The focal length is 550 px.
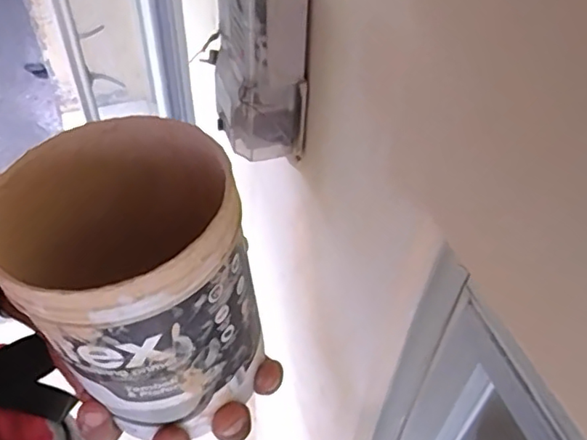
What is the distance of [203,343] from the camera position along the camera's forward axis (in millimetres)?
252

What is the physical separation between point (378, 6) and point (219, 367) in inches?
9.88

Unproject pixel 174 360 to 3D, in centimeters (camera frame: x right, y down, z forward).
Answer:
(-5.3, 6.2, 24.7)

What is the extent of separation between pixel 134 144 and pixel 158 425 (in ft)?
0.475

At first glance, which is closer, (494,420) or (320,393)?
(320,393)

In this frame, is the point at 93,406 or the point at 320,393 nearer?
the point at 93,406

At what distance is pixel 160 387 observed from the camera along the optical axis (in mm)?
259

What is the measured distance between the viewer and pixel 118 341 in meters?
0.226

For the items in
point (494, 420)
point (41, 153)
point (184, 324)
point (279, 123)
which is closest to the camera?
point (184, 324)

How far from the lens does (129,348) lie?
9.11 inches

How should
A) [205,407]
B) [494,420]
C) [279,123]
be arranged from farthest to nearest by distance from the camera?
1. [494,420]
2. [279,123]
3. [205,407]

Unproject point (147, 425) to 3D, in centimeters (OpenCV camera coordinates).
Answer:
(-7.6, 10.7, 29.0)

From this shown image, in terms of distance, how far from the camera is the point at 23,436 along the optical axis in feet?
1.321

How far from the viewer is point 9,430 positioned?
400 millimetres

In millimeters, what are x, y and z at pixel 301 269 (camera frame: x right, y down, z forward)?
(9, 59, 665)

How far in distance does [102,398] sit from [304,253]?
382 millimetres

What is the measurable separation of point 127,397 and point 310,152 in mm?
351

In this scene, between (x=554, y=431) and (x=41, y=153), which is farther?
(x=554, y=431)

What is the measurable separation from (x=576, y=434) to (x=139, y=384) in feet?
0.748

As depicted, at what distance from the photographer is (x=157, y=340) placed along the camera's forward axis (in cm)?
23.2

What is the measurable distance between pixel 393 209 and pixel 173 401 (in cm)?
25.9

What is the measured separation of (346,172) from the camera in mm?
502

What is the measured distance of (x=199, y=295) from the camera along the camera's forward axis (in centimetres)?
22.9
